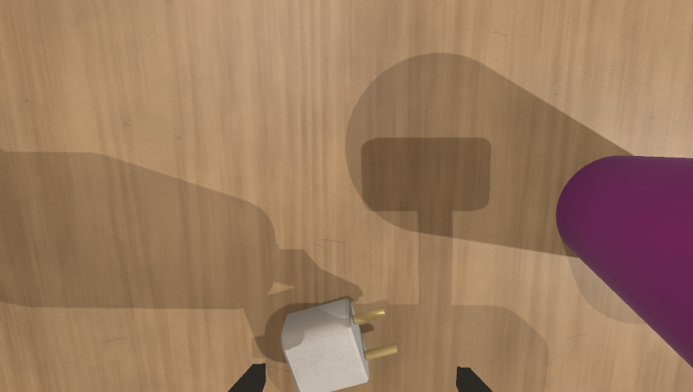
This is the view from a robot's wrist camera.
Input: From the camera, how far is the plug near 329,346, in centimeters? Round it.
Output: ~17 cm
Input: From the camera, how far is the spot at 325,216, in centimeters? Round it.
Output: ~19 cm
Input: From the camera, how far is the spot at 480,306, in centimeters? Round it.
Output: ~20 cm
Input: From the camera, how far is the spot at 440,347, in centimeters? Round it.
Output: ~20 cm
